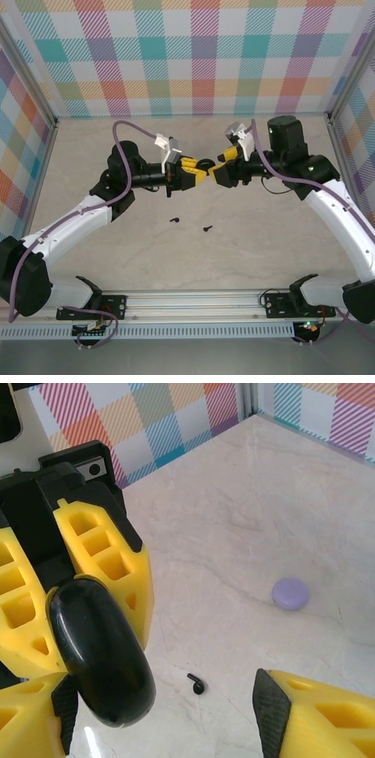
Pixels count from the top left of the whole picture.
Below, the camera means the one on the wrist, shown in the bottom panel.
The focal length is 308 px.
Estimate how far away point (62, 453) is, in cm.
14.9
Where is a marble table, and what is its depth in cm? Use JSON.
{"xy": [320, 500], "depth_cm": 54.3}
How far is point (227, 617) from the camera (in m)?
0.460
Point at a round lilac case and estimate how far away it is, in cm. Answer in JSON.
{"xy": [291, 592], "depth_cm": 44.1}
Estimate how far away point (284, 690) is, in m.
0.074
